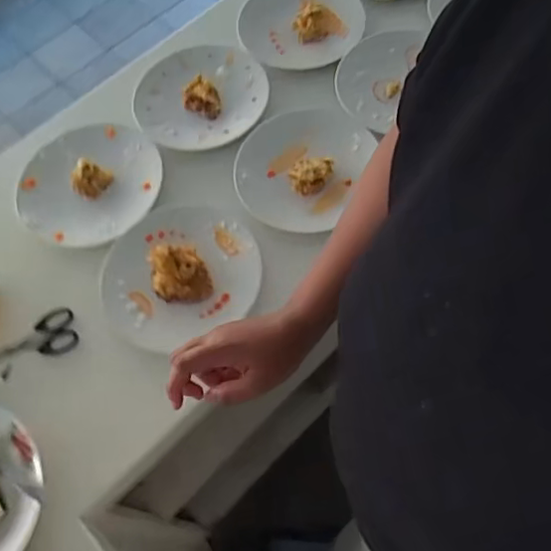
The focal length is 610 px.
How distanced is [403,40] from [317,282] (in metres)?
0.55

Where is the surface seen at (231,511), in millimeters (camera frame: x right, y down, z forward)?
(-95, 516, 1394)

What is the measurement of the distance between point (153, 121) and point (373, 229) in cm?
50.6

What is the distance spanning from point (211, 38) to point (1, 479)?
0.69 m

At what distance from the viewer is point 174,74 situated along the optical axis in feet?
3.10

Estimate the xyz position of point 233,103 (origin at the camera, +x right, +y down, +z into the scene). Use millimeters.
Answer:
(-63, -256, 897)

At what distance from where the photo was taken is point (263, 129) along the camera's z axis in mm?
867

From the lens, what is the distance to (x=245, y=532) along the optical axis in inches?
55.24

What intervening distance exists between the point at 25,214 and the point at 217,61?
376 millimetres

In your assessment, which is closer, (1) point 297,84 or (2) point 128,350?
(2) point 128,350

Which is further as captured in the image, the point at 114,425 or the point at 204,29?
the point at 204,29

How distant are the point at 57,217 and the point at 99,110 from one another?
0.600ft

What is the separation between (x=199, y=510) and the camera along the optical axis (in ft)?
4.17

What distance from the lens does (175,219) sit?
2.698ft

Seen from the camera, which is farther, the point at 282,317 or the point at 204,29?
the point at 204,29

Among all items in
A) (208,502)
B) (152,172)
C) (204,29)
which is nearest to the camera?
(152,172)

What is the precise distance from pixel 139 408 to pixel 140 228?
23.1cm

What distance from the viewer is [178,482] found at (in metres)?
1.07

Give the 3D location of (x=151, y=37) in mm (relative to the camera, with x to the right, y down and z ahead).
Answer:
(-448, -861, 2173)

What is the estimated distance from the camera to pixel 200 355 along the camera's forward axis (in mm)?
536

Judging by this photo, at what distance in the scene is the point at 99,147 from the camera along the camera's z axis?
0.91m

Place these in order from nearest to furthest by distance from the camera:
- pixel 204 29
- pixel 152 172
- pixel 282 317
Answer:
pixel 282 317 → pixel 152 172 → pixel 204 29

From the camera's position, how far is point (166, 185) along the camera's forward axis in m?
0.86
